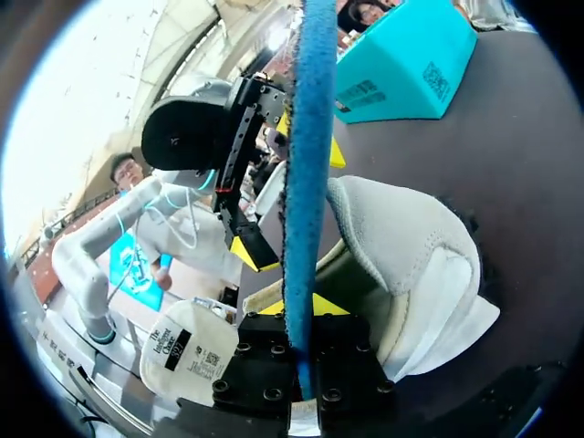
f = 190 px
Query: Tell which is farther away: the shoe at x=411, y=265 or pixel x=397, y=184.
Result: pixel x=397, y=184
Query: Say how far pixel x=360, y=84 is from the shoe at x=411, y=265. Give it in centimeters. Number only.
Result: 30
Query: closest to cam between pixel x=450, y=199 and pixel x=245, y=275?
Result: pixel x=450, y=199
Query: From this vantage point, how far off is pixel x=255, y=338? Give it in centimeters. Number only.
Result: 6
Query: State how much farther from the camera pixel x=222, y=245 is than pixel x=468, y=224. Give it in centimeters. Number only.
Result: 80
Query: What distance is pixel x=360, y=84 from the camera at? Give it in centimeters. Number only.
Result: 23
